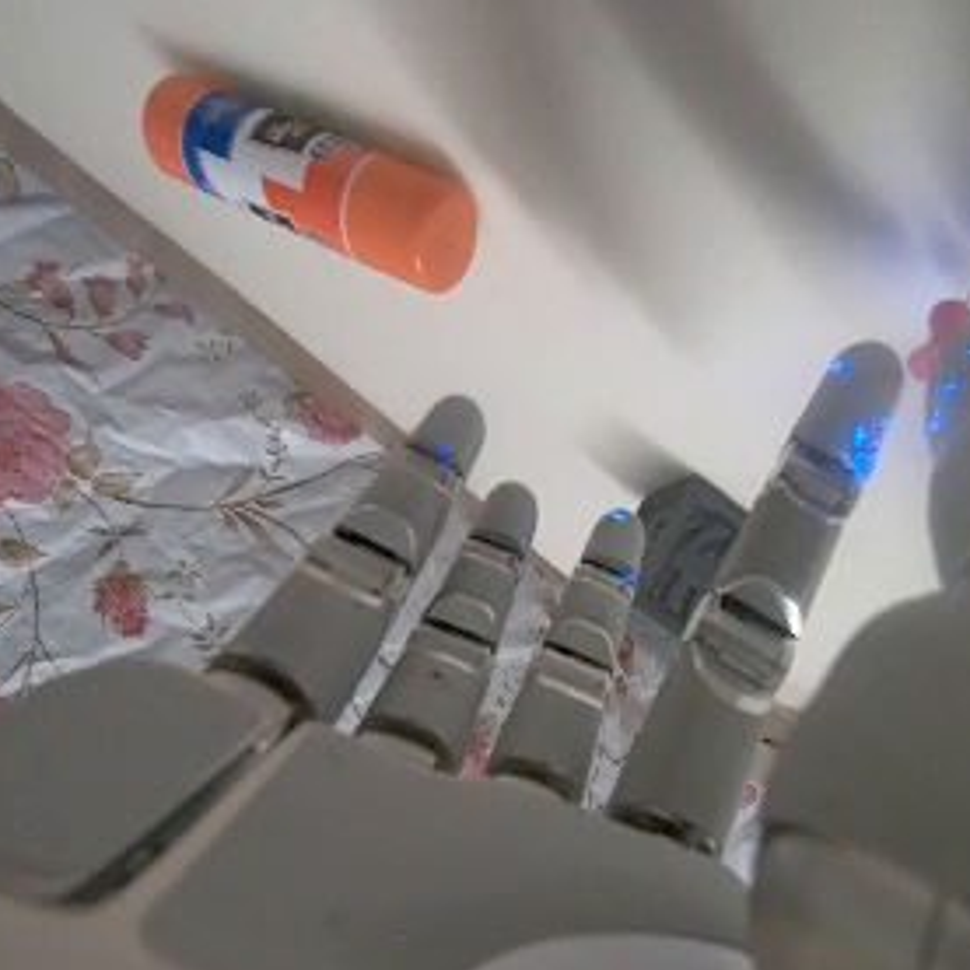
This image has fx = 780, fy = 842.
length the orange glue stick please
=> 0.103 meters
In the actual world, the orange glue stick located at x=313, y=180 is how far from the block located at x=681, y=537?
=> 0.157 meters
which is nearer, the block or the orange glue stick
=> The orange glue stick
